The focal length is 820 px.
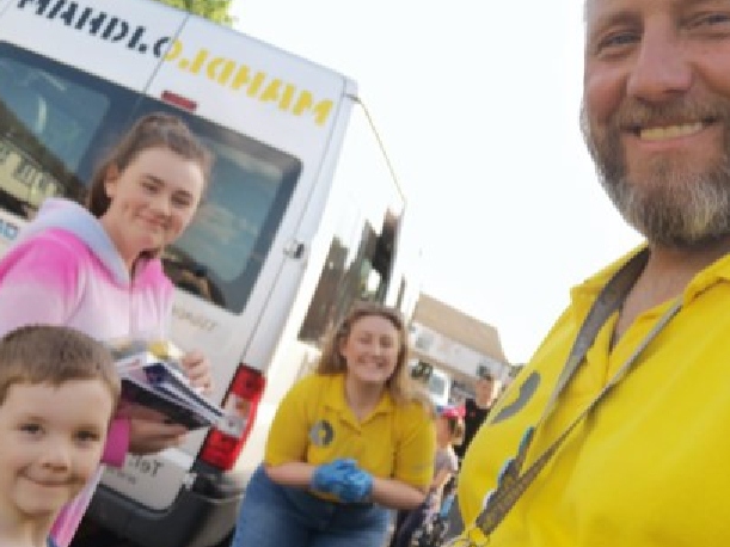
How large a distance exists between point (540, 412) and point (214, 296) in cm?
256

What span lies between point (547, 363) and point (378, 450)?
1.92 m

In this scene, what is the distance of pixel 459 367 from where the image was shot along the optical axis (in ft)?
258

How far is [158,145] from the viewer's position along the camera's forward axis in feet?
7.38

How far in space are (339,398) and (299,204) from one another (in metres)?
0.97

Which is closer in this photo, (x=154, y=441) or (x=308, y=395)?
(x=154, y=441)

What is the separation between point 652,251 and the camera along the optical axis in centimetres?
169

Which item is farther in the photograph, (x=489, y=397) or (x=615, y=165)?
(x=489, y=397)

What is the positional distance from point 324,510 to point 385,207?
229 centimetres

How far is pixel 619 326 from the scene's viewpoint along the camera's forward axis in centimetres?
162

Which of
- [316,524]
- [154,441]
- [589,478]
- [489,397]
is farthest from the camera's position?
[489,397]

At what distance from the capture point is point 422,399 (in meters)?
3.77

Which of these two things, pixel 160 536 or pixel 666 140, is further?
pixel 160 536

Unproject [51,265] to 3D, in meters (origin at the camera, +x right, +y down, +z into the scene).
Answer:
(-0.74, -0.02, 1.90)

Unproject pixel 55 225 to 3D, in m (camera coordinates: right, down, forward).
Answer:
(-0.78, -0.12, 2.00)

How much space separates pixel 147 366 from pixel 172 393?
11cm

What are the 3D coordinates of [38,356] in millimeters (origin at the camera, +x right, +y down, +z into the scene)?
(-711, 181, 1739)

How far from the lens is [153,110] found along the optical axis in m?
4.08

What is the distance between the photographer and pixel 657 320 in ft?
4.50

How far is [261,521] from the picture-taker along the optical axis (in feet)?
11.3

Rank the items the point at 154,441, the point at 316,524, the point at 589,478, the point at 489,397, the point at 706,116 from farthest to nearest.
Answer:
the point at 489,397 → the point at 316,524 → the point at 154,441 → the point at 706,116 → the point at 589,478

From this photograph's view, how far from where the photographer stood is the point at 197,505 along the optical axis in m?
3.77

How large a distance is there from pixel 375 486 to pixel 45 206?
188 cm
